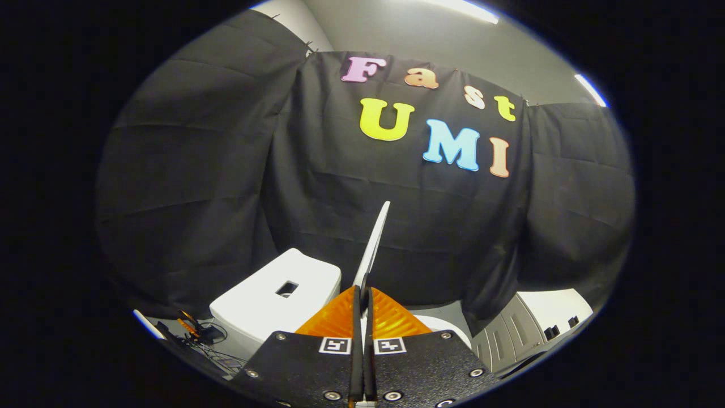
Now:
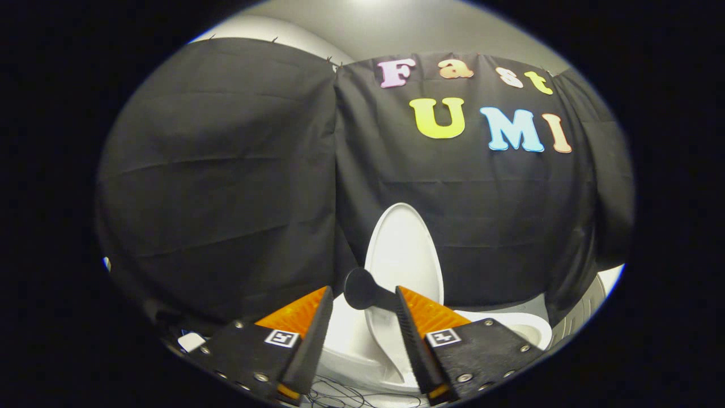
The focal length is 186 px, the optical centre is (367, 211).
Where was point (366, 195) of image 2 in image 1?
[293, 181]
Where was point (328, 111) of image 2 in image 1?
[280, 93]
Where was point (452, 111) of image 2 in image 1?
[399, 116]
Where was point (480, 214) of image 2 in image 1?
[399, 216]
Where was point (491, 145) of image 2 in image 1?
[426, 155]
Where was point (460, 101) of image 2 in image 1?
[411, 108]
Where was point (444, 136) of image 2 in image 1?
[383, 138]
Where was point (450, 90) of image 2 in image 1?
[406, 97]
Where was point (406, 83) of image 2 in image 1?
[367, 81]
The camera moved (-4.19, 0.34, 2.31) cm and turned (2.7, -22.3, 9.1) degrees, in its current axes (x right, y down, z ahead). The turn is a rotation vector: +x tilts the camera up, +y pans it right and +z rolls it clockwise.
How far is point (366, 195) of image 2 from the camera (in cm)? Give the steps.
Match in image 1: (293, 181)
Lens distortion: too large to triangulate
Depth by eye ≈ 109.9 cm
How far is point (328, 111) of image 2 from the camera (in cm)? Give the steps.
Match in image 1: (280, 93)
Lens distortion: too large to triangulate
Depth by eye ≈ 105.0 cm
